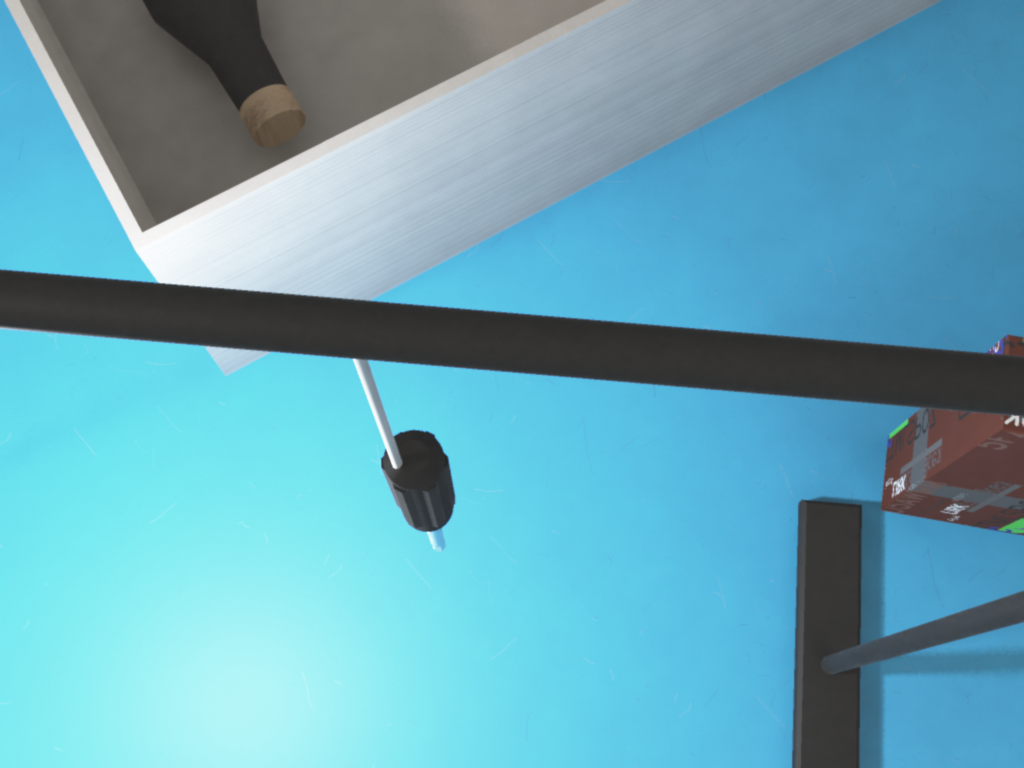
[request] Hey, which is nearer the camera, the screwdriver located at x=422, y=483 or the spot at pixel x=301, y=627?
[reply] screwdriver located at x=422, y=483
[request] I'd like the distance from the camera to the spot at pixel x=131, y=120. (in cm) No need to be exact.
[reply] 70
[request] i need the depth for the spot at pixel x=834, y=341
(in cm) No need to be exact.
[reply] 18
